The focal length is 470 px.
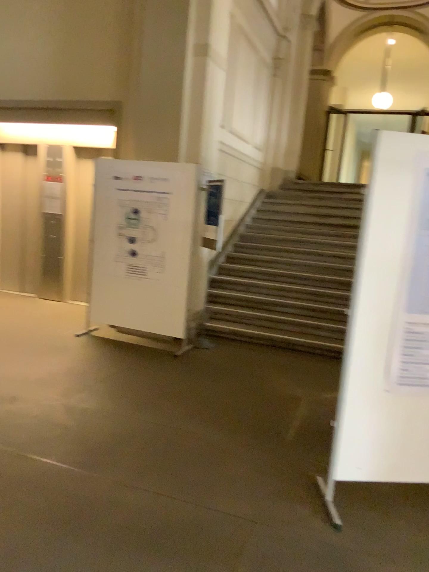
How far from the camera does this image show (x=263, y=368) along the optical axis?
4.63 metres

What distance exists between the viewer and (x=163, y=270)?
494 cm

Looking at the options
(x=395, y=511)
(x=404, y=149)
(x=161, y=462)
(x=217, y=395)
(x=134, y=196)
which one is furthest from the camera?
(x=134, y=196)

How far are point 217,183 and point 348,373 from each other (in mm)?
2994

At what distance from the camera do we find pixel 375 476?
100 inches

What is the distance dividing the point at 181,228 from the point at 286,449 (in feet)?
8.23

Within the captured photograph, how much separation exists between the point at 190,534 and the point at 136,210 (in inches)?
136

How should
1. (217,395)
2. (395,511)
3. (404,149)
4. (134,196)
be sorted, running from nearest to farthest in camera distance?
(404,149), (395,511), (217,395), (134,196)

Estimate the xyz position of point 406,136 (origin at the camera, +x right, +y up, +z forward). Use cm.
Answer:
(92, 71, 228)

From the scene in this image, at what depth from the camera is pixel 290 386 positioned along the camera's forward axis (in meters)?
4.22

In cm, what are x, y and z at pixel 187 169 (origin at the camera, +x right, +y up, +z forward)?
(-28, 114, 472)

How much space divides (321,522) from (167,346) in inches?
112

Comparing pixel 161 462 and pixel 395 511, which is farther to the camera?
pixel 161 462

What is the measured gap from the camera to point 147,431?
10.3 ft

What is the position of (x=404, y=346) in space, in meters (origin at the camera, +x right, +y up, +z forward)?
(0.97, -0.32, 2.42)

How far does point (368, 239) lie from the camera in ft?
7.69

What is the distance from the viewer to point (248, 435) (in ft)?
10.6

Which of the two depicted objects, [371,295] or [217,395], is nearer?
[371,295]

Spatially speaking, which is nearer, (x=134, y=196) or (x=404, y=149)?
(x=404, y=149)

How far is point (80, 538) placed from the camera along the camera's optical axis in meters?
2.11

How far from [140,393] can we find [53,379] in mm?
746

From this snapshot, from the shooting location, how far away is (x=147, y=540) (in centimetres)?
214

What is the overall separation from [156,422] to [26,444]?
85 cm
